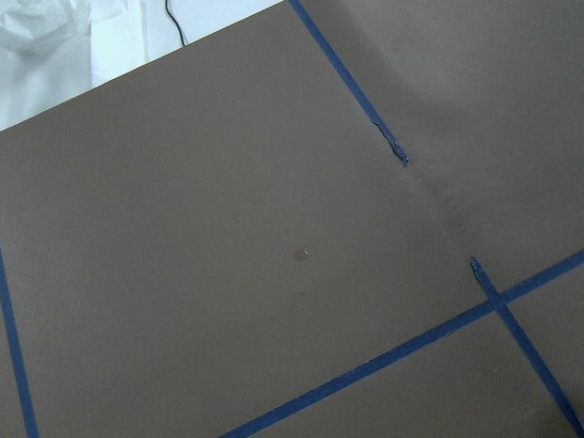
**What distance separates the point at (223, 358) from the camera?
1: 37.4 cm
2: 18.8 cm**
1: 37.4 cm

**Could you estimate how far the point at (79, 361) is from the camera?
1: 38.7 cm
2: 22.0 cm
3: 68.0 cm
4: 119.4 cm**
1: 38.7 cm

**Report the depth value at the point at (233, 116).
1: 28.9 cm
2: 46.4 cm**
2: 46.4 cm

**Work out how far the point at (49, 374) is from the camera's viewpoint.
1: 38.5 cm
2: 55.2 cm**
1: 38.5 cm

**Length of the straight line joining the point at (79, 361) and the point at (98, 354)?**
1.8 cm.

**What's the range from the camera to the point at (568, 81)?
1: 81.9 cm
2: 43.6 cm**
2: 43.6 cm

